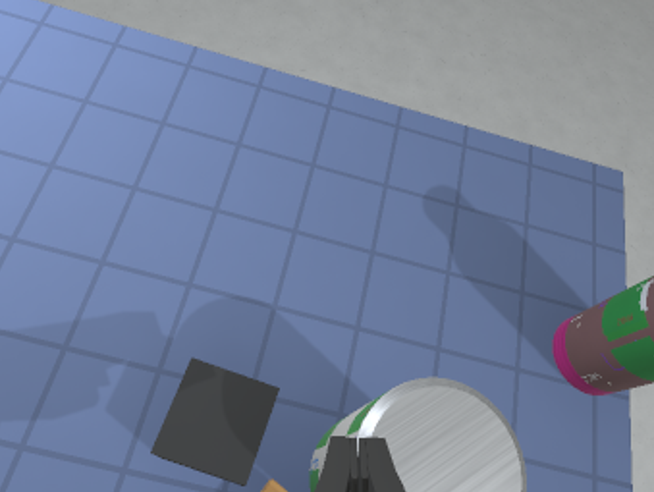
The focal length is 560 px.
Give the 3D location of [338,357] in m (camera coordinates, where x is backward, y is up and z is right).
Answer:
(-0.332, -0.067, 0.007)

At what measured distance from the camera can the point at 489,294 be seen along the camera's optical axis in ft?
1.197

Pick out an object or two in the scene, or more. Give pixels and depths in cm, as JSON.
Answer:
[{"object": "can", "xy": [444, 467], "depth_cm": 19.8}, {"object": "cube", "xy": [217, 421], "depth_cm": 26.4}]

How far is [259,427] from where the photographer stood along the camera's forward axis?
26.6 centimetres

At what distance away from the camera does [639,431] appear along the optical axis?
1.186 meters

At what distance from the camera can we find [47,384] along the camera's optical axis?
0.989ft

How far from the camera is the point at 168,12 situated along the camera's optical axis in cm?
142.8

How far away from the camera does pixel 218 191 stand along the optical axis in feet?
1.189

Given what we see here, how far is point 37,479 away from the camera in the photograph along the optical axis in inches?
11.17

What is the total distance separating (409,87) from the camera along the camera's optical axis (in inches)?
57.50
